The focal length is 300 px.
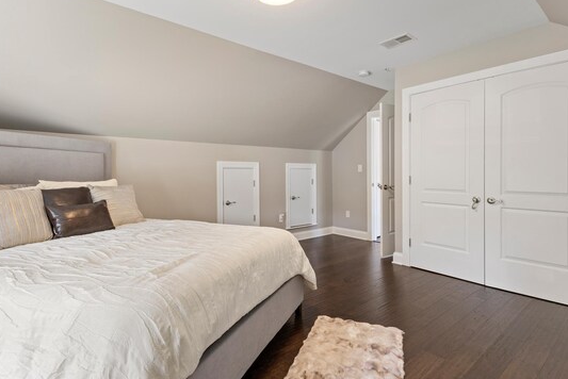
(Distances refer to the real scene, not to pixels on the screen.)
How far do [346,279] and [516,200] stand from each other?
1.78 metres

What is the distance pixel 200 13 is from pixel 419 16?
1.79m

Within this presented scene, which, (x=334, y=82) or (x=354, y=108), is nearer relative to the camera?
(x=334, y=82)

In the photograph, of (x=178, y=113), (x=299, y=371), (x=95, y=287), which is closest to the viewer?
(x=95, y=287)

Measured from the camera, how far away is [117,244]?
1.85 m

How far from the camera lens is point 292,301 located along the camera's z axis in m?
2.19

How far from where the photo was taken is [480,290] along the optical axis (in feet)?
9.73

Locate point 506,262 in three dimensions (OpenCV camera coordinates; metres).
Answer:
(2.13, 0.69, 2.91)

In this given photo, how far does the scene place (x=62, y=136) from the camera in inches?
113

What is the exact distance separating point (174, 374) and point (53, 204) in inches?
71.9

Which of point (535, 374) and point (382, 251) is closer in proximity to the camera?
point (535, 374)

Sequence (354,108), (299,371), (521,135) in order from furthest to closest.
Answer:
1. (354,108)
2. (521,135)
3. (299,371)

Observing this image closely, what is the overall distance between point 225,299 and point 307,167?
13.4 feet

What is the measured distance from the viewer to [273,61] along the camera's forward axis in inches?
130

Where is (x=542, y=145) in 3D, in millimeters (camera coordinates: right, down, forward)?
(2268, -391, 2638)

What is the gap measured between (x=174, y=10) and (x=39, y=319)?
7.37 ft

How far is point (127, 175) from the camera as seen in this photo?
3.43 m

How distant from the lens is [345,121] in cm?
502

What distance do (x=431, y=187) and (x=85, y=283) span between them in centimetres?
336

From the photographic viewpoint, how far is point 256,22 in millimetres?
2547

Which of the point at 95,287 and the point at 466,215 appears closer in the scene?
the point at 95,287

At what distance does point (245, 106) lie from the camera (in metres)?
3.78

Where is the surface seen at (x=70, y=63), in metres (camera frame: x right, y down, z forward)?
(-1.75, -1.04, 2.43)
